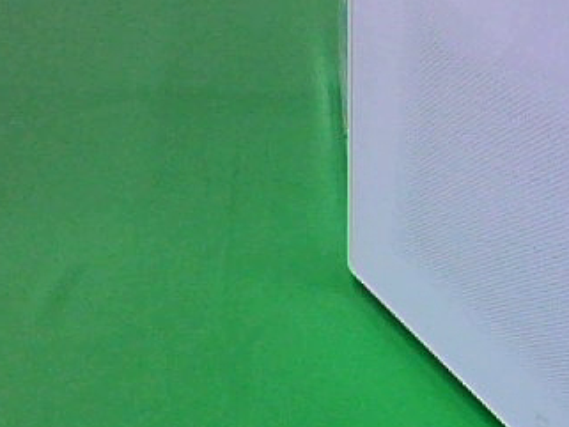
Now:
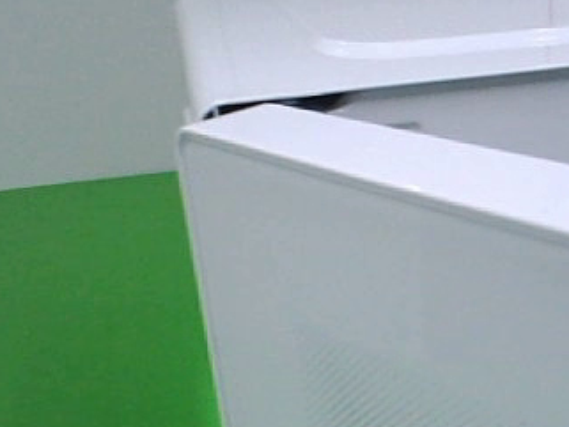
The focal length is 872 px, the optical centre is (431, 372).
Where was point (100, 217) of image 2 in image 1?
out of view
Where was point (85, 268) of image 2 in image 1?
out of view
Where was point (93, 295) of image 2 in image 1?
out of view
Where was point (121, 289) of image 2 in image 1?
out of view
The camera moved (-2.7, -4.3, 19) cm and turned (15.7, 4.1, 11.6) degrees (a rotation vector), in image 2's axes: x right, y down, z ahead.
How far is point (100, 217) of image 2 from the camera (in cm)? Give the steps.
In image 1: out of view, so can't triangulate
Depth ≈ 93.3 cm
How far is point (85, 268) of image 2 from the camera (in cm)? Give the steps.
In image 1: out of view, so can't triangulate
Depth ≈ 81.7 cm
